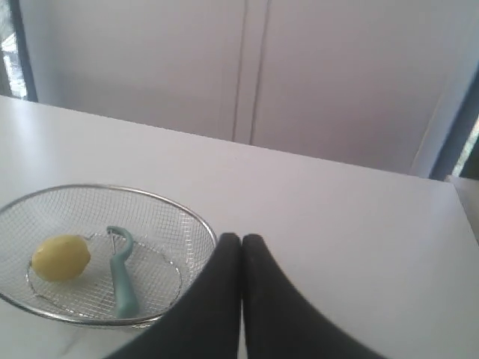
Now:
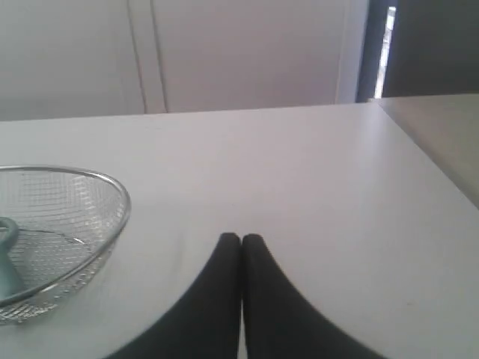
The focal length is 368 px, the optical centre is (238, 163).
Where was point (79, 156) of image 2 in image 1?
[181, 179]
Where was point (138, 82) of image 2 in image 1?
[236, 99]
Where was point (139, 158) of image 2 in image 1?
[228, 195]
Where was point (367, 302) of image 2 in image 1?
out of view
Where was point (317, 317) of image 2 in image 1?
on the gripper
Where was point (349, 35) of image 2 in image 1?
[450, 98]
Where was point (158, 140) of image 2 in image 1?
[245, 178]
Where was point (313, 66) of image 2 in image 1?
[405, 118]
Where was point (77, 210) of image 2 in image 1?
[177, 240]
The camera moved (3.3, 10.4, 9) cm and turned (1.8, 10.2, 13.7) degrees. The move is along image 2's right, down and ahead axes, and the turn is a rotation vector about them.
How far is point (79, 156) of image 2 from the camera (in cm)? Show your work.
In image 1: (181, 179)
Lens distortion: small
With the camera's turn undone = (181, 179) rotated by (-1.8, -10.2, -13.7) degrees = (119, 213)
Parallax in y = 213 - 156 = 57 px
Pixels from centre = 213 - 163 = 50 px
Depth = (focal length * move down - pixels from centre * move ahead) / parallax = (368 * 10.4 - 50 * 9) / 57 = (3827.2 - 450) / 57 = 3377.2 / 57 = 59.2 cm
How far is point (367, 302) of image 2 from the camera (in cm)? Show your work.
In image 1: out of view, so can't triangulate
Estimated depth: about 31.9 cm
